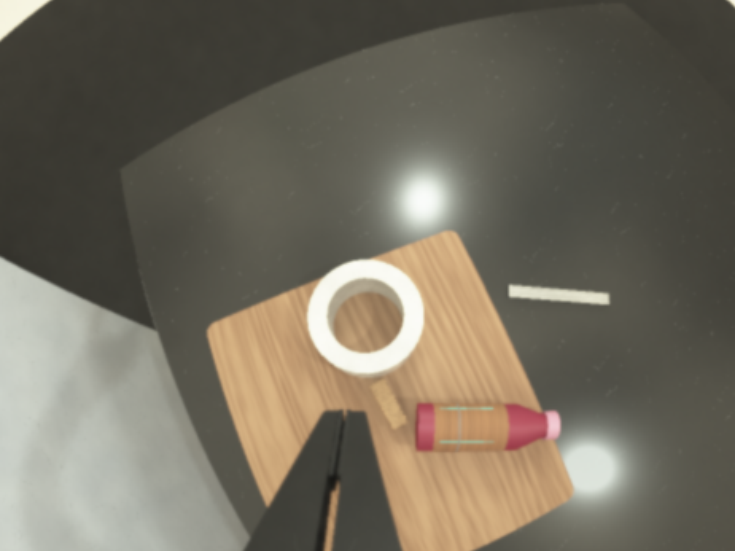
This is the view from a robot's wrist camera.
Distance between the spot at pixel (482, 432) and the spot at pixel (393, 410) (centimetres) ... 9.0 centimeters
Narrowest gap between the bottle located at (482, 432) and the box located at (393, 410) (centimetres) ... 0.8 centimeters
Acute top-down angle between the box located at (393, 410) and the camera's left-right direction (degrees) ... 63°
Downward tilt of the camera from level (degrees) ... 70°
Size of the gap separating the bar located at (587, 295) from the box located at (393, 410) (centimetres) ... 16.7 centimeters
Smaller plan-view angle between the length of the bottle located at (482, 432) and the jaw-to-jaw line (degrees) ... 3°
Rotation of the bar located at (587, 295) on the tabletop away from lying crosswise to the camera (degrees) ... 5°
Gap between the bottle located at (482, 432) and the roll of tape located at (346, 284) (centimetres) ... 4.2 centimeters
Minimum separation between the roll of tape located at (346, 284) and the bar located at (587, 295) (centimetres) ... 10.5 centimeters
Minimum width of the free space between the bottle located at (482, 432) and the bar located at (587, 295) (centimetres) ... 12.1 centimeters
